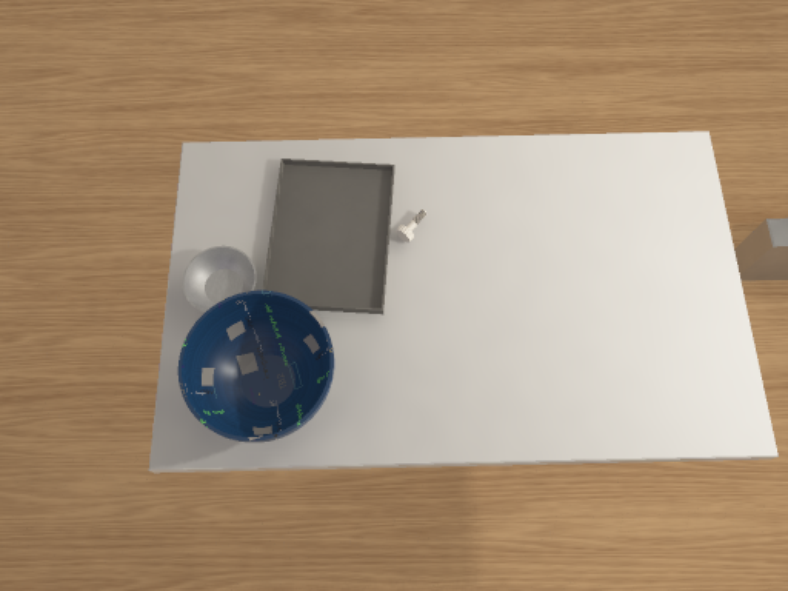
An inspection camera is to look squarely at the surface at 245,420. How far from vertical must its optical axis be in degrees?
44 deg

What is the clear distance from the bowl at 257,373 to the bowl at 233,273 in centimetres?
2.6 cm

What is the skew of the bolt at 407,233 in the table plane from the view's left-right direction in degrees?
51 deg

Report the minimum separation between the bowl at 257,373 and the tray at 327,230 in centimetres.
3.7 cm

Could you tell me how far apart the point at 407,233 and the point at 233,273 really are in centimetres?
27.9 cm

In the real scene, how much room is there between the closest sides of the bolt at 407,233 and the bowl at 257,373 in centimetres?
20.7 cm

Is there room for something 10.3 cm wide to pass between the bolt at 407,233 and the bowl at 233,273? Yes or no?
yes

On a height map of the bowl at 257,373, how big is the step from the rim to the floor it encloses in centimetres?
9.6 cm

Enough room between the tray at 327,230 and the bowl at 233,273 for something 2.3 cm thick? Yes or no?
no

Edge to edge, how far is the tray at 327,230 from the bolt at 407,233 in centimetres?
0.9 cm

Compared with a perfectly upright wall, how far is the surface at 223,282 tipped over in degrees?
90 deg

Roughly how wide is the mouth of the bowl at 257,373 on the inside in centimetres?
20.1 cm

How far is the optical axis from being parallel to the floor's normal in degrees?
21 deg

